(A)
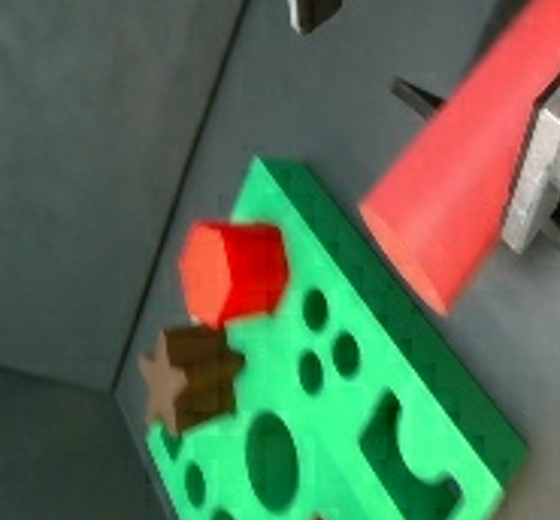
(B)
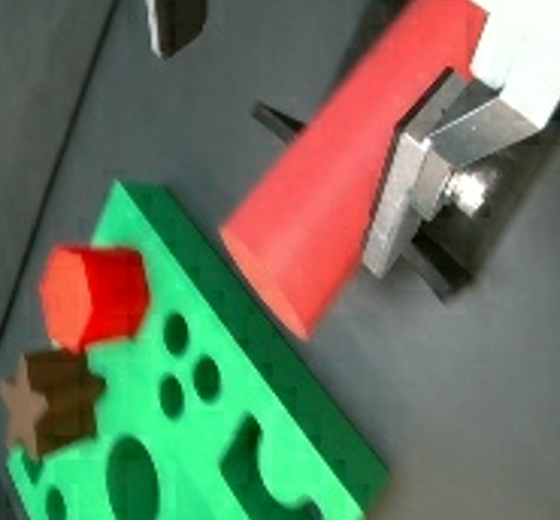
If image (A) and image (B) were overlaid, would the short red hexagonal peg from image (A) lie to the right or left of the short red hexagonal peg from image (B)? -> right
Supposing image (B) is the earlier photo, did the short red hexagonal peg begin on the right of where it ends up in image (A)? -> no
